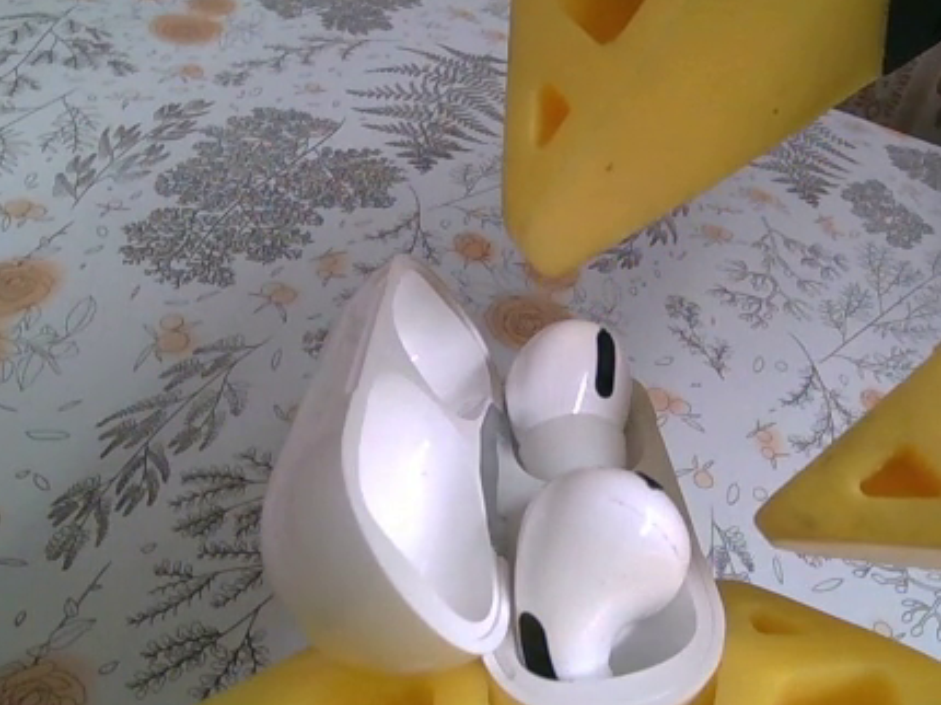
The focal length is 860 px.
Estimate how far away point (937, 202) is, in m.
0.550
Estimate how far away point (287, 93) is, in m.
0.477
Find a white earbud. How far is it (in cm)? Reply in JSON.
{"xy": [605, 537], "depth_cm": 7.0}
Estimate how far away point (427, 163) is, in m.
0.455
